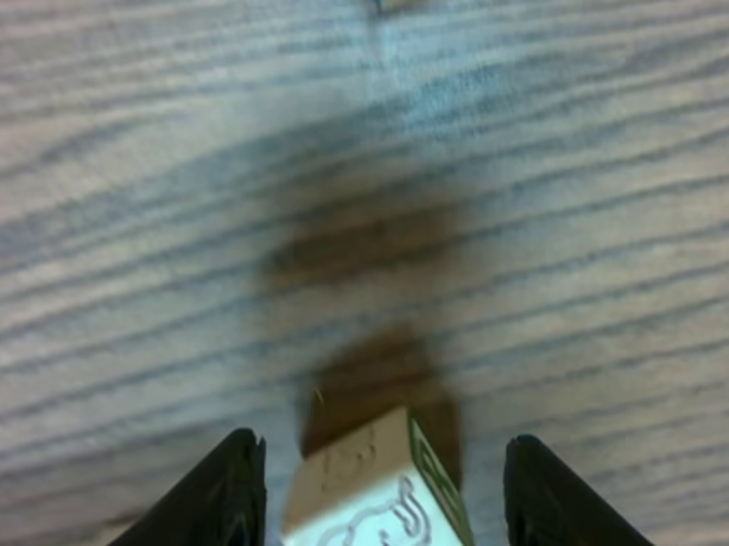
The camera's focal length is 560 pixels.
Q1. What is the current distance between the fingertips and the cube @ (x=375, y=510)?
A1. Approximately 1.3 centimeters.

